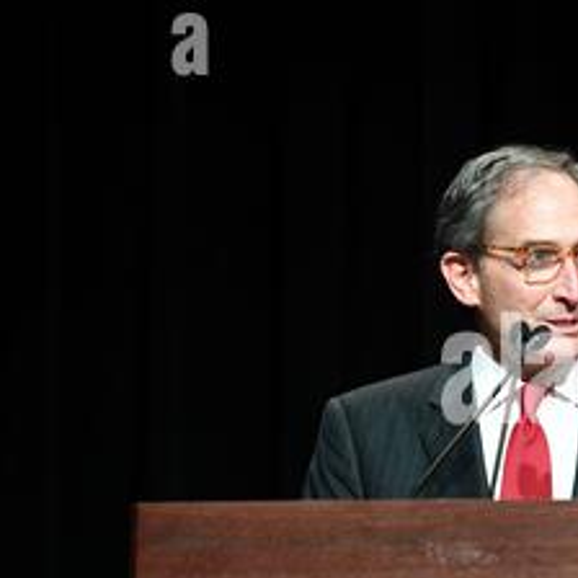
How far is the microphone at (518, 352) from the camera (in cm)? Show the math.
Edges: (527, 322), (414, 495)
Actual size parallel to the image plane ≈ 23.2 cm
Apparent size = sqrt((527 - 414)^2 + (495 - 322)^2) = 207 px
Focal length ≈ 4350 px
Distance from the camera = focal length * actual size / apparent size = 4350 * 23.2 / 207 = 487.5 cm
